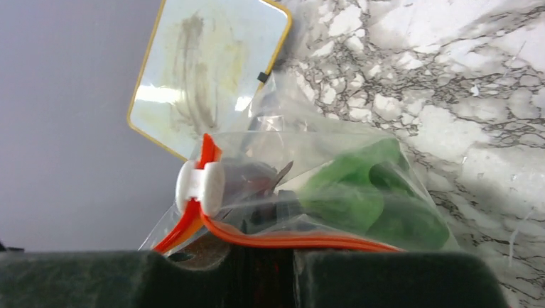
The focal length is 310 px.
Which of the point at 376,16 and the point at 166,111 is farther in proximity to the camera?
the point at 166,111

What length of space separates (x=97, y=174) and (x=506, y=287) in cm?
65.3

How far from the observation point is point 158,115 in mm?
547

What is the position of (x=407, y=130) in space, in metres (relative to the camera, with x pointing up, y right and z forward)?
(0.022, 0.127, 0.284)

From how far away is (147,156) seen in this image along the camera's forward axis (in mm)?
644

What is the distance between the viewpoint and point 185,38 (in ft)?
1.641

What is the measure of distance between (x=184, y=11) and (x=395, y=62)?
13.52 inches

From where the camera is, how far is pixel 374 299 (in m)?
0.030

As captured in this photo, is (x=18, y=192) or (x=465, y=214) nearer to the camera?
(x=465, y=214)

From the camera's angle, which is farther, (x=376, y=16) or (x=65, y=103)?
(x=65, y=103)

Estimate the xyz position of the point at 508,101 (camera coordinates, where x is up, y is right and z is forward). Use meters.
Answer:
(0.039, 0.175, 0.220)

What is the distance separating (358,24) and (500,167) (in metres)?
0.236

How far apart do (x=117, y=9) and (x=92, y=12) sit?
39mm

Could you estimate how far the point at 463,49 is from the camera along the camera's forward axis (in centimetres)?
25.6

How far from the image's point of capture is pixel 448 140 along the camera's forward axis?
9.86 inches

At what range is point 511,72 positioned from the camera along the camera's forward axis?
8.75 inches

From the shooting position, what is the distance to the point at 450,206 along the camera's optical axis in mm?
238
